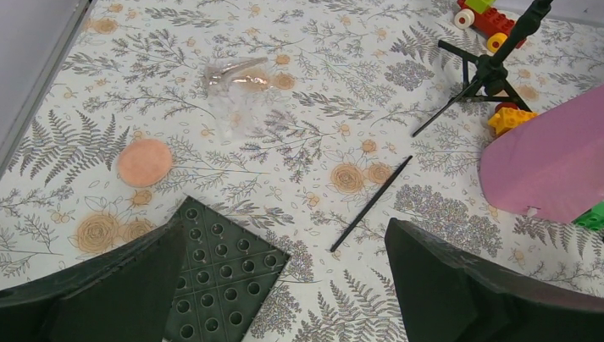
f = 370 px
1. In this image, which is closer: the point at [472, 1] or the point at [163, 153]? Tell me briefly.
The point at [163, 153].
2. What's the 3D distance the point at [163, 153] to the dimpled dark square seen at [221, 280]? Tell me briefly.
About 160 millimetres apart.
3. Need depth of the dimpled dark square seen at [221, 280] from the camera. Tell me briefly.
Approximately 351 millimetres.
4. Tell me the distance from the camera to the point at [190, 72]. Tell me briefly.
The depth is 480 millimetres.
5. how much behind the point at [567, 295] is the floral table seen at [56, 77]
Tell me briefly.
Around 374 millimetres, I think.
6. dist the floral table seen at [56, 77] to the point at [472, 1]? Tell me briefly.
I get 598 millimetres.
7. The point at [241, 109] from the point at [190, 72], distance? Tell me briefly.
They're about 90 millimetres apart.
